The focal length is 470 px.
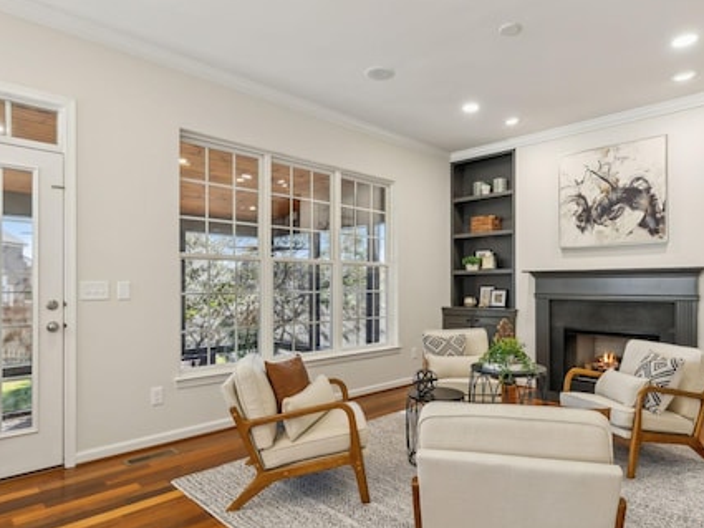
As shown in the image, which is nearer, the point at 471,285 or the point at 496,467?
the point at 496,467

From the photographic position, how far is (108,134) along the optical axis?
140 inches

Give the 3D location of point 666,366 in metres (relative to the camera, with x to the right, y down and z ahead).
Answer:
(2.18, 0.71, 3.16)

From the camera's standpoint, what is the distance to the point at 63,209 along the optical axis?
3.31 meters

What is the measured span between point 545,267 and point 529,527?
14.5 ft

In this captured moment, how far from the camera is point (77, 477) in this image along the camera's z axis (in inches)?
121

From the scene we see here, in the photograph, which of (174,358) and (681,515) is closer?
(681,515)

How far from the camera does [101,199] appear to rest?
3.49 metres

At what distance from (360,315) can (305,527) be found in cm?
321

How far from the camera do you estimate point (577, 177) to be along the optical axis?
5.19 meters

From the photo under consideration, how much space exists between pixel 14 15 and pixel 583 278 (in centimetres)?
524

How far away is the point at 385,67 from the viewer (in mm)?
4000

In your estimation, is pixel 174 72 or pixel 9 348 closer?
pixel 9 348

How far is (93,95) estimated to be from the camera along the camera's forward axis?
3.48m

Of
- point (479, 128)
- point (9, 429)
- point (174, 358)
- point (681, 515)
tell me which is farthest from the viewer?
point (479, 128)

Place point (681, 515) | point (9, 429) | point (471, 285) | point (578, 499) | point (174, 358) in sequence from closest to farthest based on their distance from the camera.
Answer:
point (578, 499) < point (681, 515) < point (9, 429) < point (174, 358) < point (471, 285)

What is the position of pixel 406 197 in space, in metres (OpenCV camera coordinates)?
(0.69, -0.81, 5.92)

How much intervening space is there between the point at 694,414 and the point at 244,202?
3.90 meters

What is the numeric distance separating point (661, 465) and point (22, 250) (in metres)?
4.47

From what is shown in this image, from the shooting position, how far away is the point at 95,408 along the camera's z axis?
3.39m

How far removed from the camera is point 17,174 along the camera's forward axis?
10.4 feet

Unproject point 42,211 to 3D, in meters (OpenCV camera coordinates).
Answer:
(-2.04, -0.34, 3.23)

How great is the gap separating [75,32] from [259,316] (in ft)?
8.36
